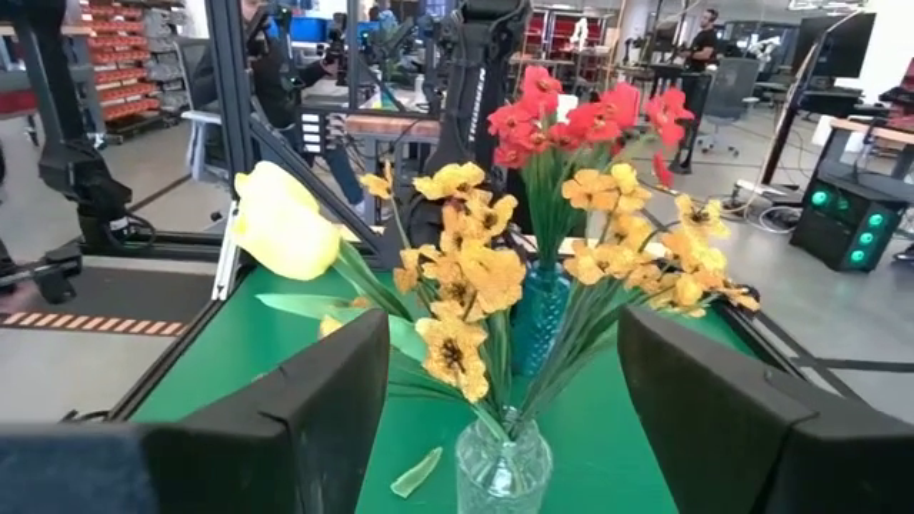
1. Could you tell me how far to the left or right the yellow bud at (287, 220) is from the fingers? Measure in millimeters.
Left by 86 mm
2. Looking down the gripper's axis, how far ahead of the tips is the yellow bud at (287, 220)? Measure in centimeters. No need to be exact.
10 cm
